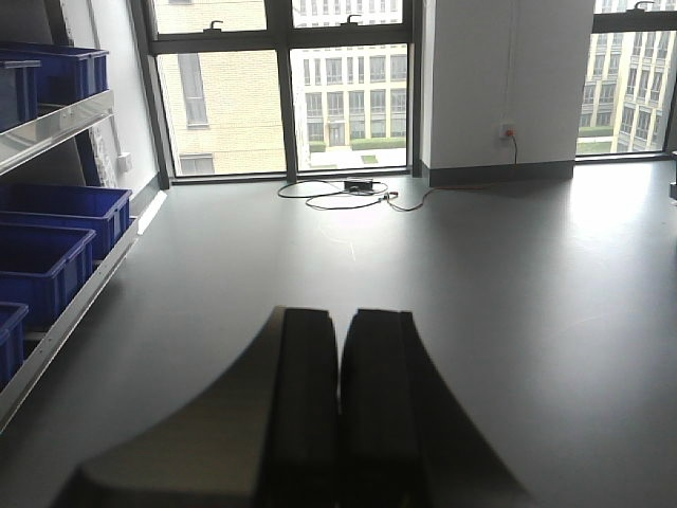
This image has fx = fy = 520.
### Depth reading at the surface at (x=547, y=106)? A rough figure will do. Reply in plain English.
The camera is 3.0 m from the surface at (x=547, y=106).

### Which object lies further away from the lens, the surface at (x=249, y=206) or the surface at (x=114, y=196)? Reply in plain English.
The surface at (x=249, y=206) is deeper.

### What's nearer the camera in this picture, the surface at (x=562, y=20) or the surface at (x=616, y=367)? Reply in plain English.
the surface at (x=616, y=367)

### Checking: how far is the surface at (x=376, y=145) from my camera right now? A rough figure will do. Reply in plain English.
3.4 m, roughly.

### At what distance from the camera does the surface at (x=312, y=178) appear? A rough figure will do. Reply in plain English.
I'd say 3.3 m.

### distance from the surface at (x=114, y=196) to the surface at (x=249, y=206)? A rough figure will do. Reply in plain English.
Looks like 0.9 m.

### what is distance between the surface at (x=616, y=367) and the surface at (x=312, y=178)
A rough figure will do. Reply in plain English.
It comes to 2.1 m.

